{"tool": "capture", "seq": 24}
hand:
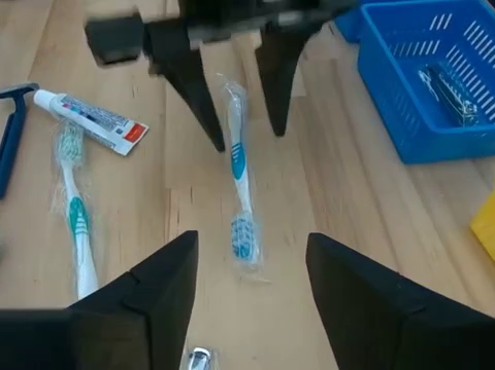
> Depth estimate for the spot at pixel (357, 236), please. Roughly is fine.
It's roughly 249 millimeters from the lens.
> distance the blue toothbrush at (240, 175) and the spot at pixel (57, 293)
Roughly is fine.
~152 millimeters
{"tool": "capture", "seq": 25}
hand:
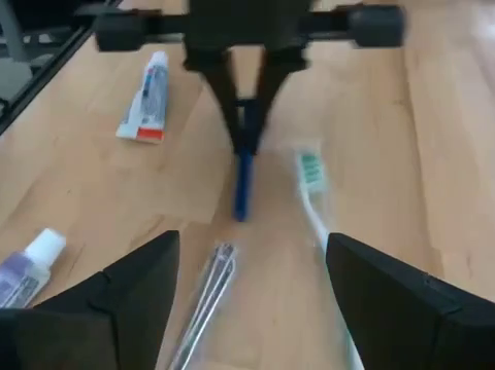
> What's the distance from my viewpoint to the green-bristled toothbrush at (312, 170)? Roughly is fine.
The depth is 244 millimeters.
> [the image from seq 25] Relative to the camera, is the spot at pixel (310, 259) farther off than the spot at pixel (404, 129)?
No.
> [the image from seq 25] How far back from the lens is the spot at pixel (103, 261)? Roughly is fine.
203 millimeters.
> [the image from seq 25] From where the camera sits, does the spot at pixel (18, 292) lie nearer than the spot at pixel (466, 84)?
Yes.
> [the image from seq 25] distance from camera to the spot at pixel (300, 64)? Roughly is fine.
Somewhere near 202 millimeters.
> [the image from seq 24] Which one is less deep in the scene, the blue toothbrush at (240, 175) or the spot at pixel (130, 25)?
The spot at pixel (130, 25) is closer.
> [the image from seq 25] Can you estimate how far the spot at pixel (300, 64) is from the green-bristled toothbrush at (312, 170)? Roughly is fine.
Looks like 76 millimeters.
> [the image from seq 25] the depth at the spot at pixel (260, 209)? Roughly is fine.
Approximately 229 millimeters.
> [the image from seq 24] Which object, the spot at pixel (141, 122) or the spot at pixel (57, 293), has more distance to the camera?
The spot at pixel (141, 122) is further.
